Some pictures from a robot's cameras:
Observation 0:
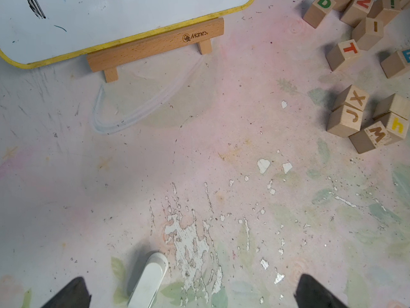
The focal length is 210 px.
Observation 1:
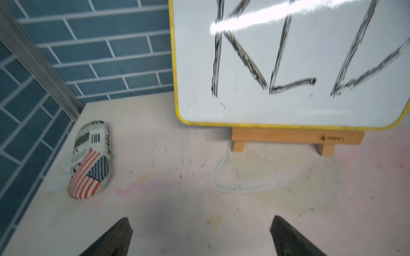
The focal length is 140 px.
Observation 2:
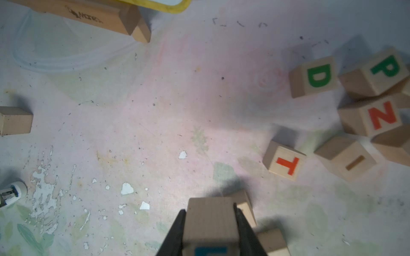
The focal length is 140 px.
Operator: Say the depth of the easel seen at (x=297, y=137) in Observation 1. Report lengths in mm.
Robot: It's roughly 218 millimeters from the lens.
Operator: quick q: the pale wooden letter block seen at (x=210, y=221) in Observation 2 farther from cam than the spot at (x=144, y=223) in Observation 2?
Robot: no
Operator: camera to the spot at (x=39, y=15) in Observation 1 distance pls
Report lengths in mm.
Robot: It's roughly 280 millimeters from the lens.
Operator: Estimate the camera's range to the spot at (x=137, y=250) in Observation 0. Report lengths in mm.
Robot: About 273 millimeters from the camera.
